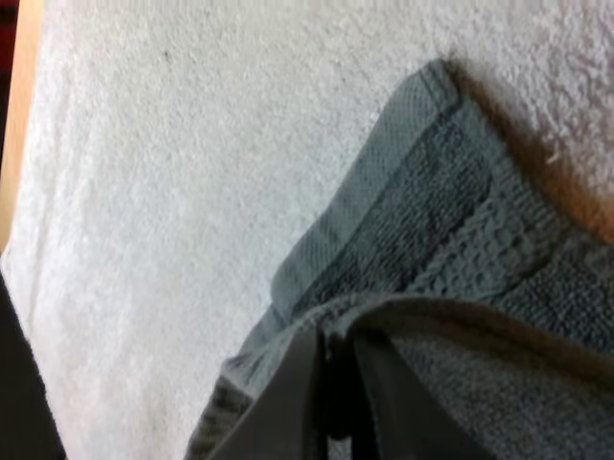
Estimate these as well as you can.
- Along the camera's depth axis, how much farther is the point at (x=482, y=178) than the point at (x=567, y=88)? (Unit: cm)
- 3.2cm.
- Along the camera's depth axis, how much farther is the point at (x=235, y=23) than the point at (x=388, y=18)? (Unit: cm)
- 6.5cm.
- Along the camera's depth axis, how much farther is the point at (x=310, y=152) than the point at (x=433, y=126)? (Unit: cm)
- 4.3cm.
